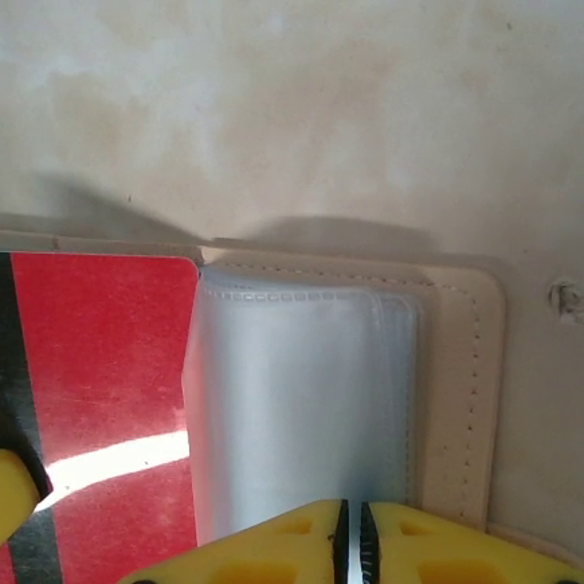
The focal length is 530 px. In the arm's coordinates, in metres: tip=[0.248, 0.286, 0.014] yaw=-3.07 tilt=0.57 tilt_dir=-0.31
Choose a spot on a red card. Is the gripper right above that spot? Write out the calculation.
Red card: pixel (87, 388)
Going straight down, the gripper lands at: (359, 526)
Offset right in the image: about -0.060 m
Offset up in the image: about 0.017 m
Image right, in the arm's axes = (cos(yaw), sin(yaw)) = (cos(-3.07), sin(-3.07)) = (-0.997, -0.072)
Image up, in the arm's axes = (-sin(yaw), cos(yaw)) = (0.072, -0.997)
Move = offset right * image right + offset up * image up = -0.060 * (-0.997, -0.072) + 0.017 * (0.072, -0.997) = (0.061, -0.013) m
Goal = tip + move = (0.248, 0.286) + (0.061, -0.013) = (0.309, 0.273) m
Length of the move = sqrt(0.061^2 + (-0.013)^2) = 0.062 m
Lined up (within 0.02 m)? 0.062 >= 0.02, so no
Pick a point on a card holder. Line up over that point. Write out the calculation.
Card holder: pixel (470, 388)
Going straight down, the gripper lands at: (359, 526)
Offset right in the image: about 0.017 m
Offset up in the image: about 0.027 m
Image right, in the arm's axes = (cos(yaw), sin(yaw)) = (cos(-3.07), sin(-3.07)) = (-0.997, -0.072)
Image up, in the arm's axes = (-sin(yaw), cos(yaw)) = (0.072, -0.997)
Move = offset right * image right + offset up * image up = 0.017 * (-0.997, -0.072) + 0.027 * (0.072, -0.997) = (-0.015, -0.028) m
Goal = tip + move = (0.248, 0.286) + (-0.015, -0.028) = (0.233, 0.258) m
Length of the move = sqrt((-0.015)^2 + (-0.028)^2) = 0.032 m
Lined up before moving (within 0.02 m)? 0.032 >= 0.02, so no
